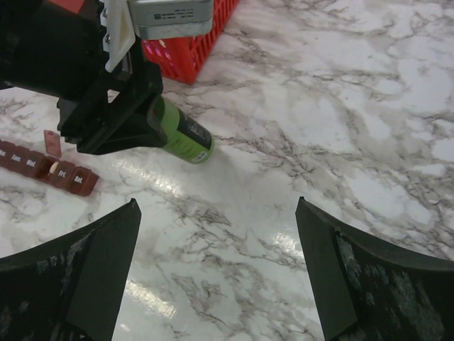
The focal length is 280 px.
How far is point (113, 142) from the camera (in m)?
0.237
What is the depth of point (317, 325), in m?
0.325
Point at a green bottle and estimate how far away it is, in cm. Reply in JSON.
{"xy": [189, 141], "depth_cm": 31.0}
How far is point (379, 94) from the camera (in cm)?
40.9
